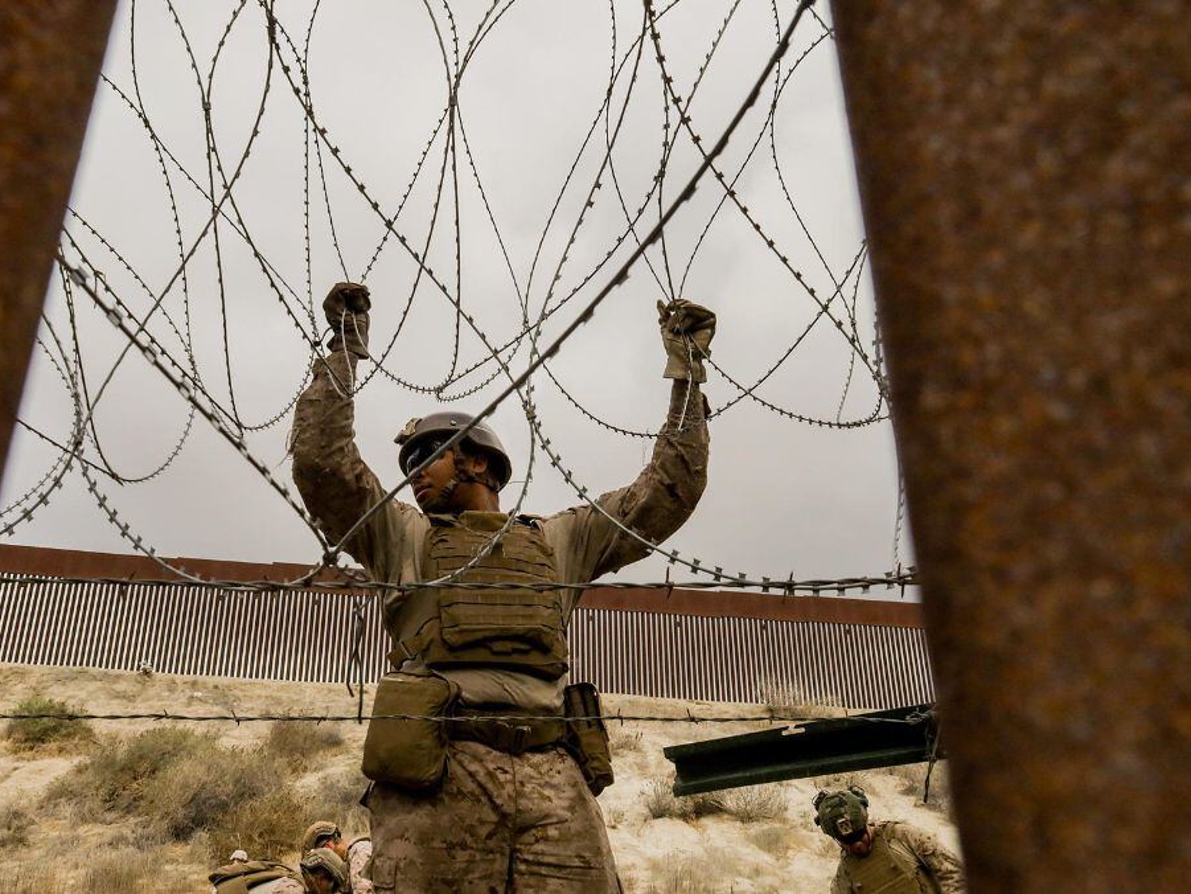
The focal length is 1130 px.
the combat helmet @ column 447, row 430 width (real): 0.21 metres
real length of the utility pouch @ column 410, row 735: 0.23 metres
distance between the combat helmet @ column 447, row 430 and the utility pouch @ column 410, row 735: 0.83 metres
